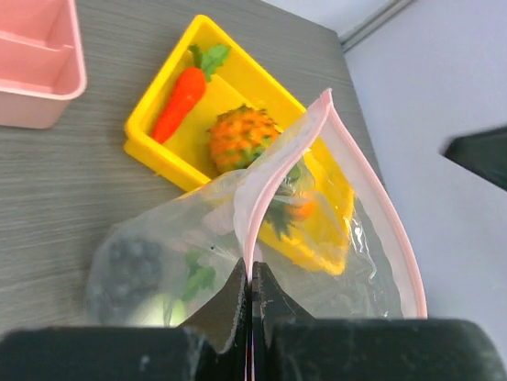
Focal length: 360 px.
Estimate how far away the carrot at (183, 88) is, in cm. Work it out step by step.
Physical size ≈ 3.8 cm
Opposite edges: (175, 83), (200, 98)
Size in the image = √((200 - 175)² + (98 - 83)²) = 29 px
Depth = focal length × physical size / size in the image = 360 × 3.8 / 29 = 47.2 cm
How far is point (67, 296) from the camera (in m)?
0.361
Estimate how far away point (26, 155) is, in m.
0.371
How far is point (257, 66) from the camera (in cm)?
55.4
